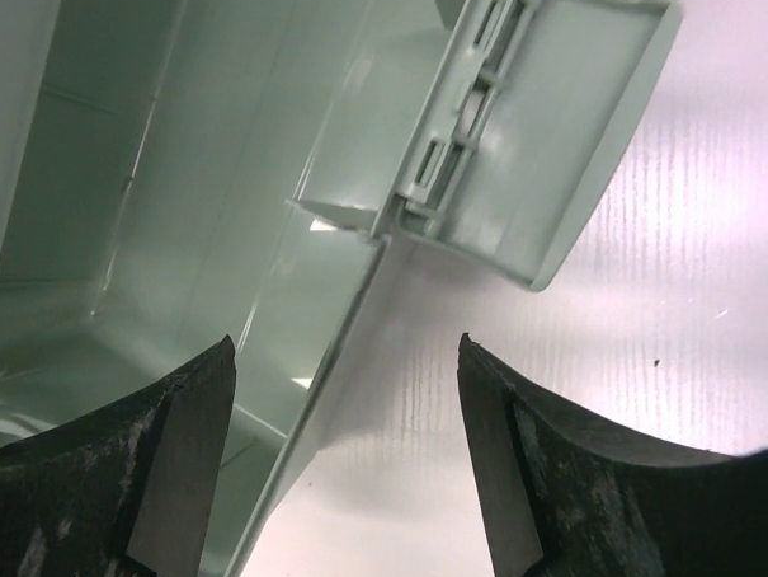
[request] Compute the distance from the fingertips to the latch at (x=552, y=148). Round it.
[reply] That's about 3 in.
